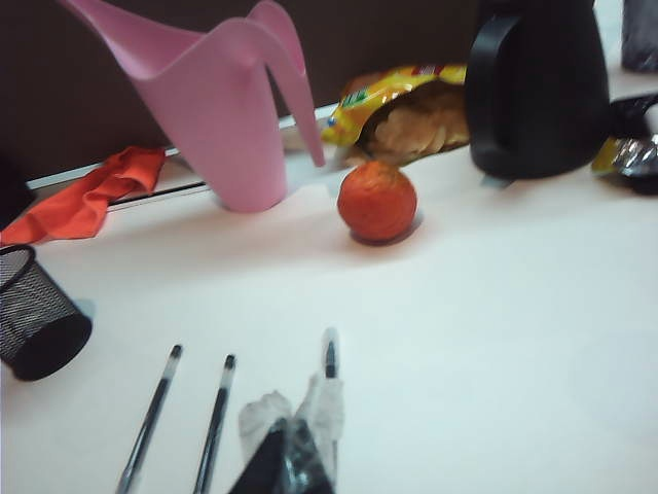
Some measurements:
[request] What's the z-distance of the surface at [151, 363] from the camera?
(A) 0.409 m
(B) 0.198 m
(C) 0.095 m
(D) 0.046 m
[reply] A
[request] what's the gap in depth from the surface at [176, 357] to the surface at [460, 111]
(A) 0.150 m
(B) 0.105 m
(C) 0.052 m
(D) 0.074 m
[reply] A
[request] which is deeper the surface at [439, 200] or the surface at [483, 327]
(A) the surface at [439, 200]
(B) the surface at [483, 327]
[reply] A
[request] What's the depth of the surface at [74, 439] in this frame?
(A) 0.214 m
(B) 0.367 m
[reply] B
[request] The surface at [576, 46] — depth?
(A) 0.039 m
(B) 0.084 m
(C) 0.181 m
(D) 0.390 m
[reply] D
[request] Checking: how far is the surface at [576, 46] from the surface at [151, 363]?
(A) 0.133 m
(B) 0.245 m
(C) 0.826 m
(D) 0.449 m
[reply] D
